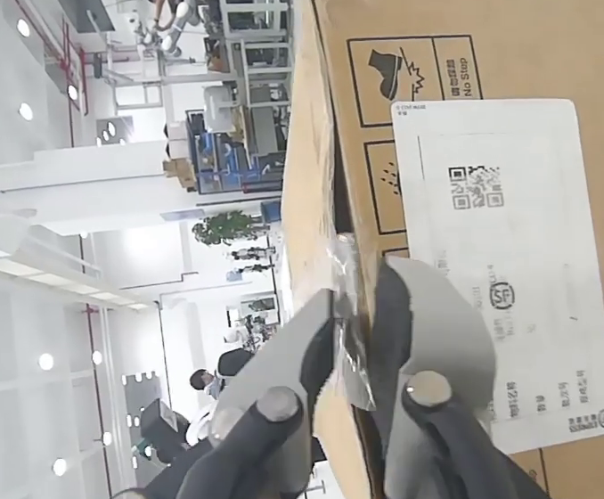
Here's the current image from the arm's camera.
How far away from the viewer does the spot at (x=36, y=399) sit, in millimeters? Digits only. 5532
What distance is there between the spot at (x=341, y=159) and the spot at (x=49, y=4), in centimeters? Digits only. 781.0
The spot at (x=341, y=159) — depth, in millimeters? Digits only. 156
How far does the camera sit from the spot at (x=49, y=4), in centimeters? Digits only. 633.5
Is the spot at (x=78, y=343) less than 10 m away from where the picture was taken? yes
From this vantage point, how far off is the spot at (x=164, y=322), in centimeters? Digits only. 741.2
